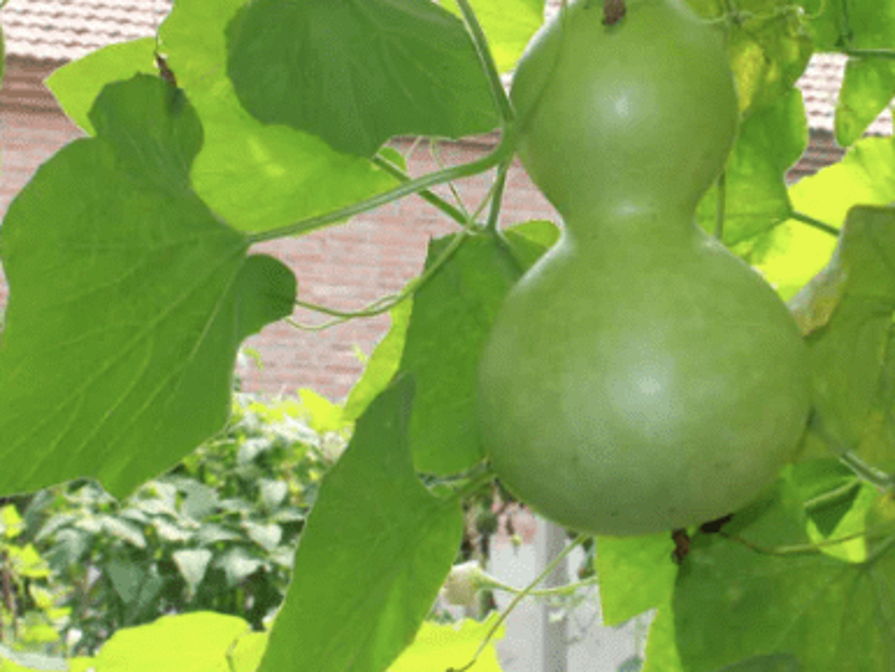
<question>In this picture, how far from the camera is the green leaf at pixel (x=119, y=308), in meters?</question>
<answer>I'd estimate 1.159m.</answer>
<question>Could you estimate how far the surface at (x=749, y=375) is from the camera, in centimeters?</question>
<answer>I'd estimate 98.9cm.</answer>
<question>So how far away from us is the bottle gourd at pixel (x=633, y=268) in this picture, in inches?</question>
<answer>Approximately 40.2in.</answer>
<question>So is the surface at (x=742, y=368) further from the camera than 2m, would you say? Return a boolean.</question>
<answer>false</answer>
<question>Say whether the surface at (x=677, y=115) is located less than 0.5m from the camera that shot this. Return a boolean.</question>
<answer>false</answer>
